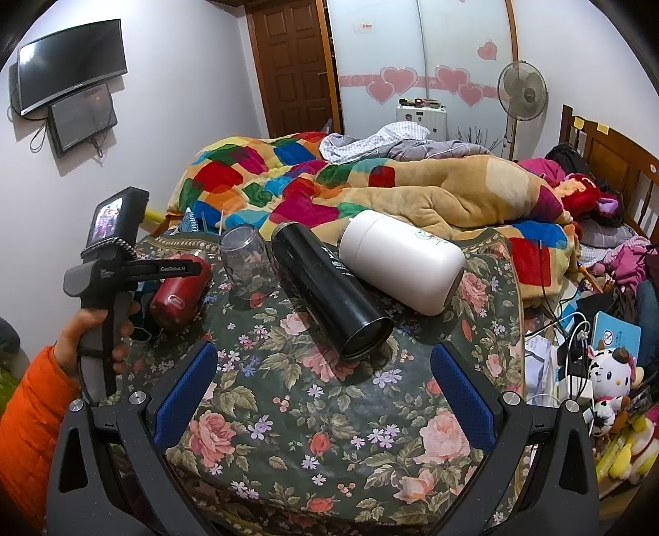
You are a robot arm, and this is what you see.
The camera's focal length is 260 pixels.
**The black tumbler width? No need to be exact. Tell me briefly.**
Best guess: 57 millimeters.

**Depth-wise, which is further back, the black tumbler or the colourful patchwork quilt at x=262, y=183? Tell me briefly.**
That would be the colourful patchwork quilt.

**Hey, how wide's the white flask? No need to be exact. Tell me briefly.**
Around 77 millimeters across.

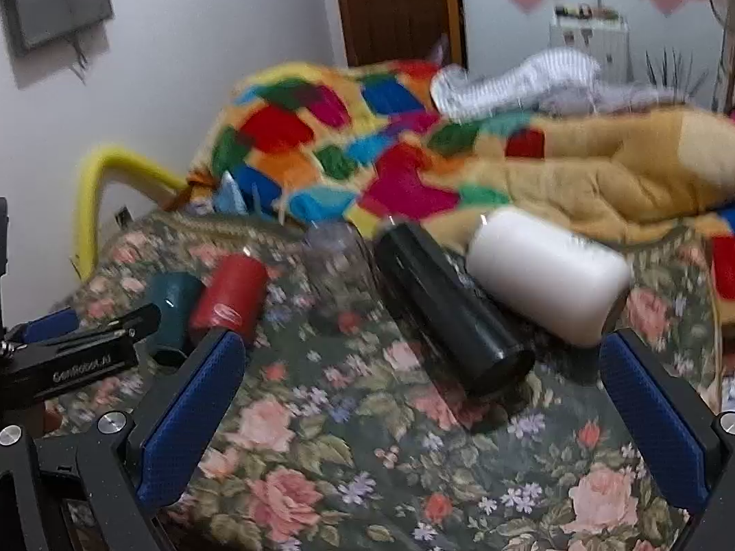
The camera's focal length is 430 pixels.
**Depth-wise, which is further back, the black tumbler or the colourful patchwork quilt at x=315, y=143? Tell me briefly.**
That would be the colourful patchwork quilt.

